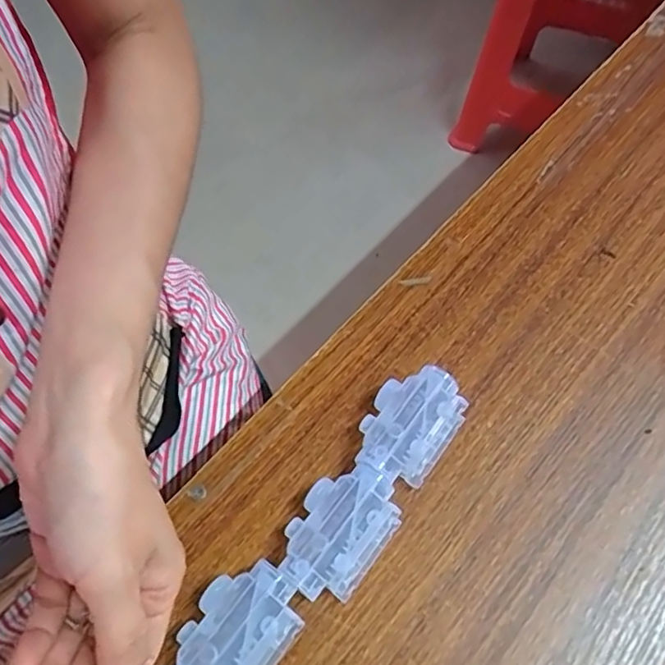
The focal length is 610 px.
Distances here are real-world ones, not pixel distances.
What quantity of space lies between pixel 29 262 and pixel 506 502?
272 mm

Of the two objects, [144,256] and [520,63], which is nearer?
[144,256]

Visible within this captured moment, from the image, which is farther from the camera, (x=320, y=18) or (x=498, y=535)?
(x=320, y=18)

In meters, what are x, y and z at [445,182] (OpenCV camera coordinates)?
(0.252, -0.335, 1.352)

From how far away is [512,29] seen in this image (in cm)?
106.8

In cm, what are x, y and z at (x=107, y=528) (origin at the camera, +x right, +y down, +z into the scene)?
(-8.8, 7.7, 23.7)

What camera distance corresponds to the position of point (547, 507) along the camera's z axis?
329 mm

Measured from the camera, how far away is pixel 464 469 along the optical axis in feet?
1.12

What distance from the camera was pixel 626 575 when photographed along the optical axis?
0.31 metres

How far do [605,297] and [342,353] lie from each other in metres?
0.17

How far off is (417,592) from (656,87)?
41.4 centimetres

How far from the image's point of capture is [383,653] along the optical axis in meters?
0.30

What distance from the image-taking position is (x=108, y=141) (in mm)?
305

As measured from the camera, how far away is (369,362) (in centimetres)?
37.5

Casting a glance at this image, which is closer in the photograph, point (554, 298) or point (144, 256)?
point (144, 256)

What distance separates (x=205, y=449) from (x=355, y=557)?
0.19 metres

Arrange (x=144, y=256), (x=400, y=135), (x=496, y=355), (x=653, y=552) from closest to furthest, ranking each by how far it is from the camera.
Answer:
(x=144, y=256), (x=653, y=552), (x=496, y=355), (x=400, y=135)

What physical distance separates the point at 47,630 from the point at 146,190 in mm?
209

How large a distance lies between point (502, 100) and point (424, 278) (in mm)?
932

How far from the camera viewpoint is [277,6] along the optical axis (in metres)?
1.59

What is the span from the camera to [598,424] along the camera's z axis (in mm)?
349

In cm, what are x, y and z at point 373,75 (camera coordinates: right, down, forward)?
(10.2, -63.0, 148.3)

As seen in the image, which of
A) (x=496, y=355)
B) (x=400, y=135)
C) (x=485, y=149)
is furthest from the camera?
(x=400, y=135)
